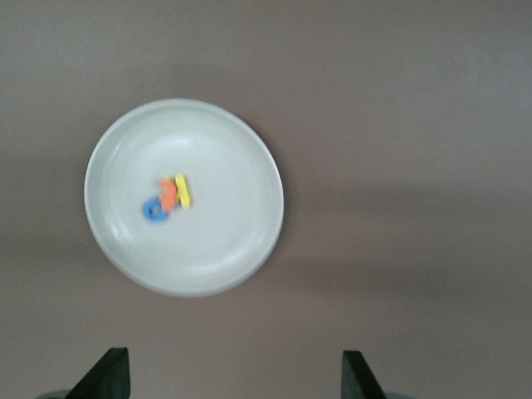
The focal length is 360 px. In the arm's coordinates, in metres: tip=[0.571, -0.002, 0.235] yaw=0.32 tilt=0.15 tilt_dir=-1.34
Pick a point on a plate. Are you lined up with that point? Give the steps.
Plate: pixel (199, 252)
Going straight down, the gripper lands at: (252, 225)
Offset right in the image ≈ -0.060 m
Offset up in the image ≈ -0.032 m
Image right, in the arm's axes = (cos(yaw), sin(yaw)) = (cos(0.32), sin(0.32)) = (0.949, 0.315)
Image up, in the arm's axes = (-sin(yaw), cos(yaw)) = (-0.315, 0.949)
Move = offset right × image right + offset up × image up = -0.060 × (0.949, 0.315) + (-0.032) × (-0.315, 0.949) = (-0.047, -0.049) m
Goal = tip + move = (0.571, -0.002) + (-0.047, -0.049) = (0.524, -0.051) m
Distance to move = √((-0.047)² + (-0.049)²) = 0.068 m
Lined up (within 0.02 m)? 0.068 ≥ 0.02, so no
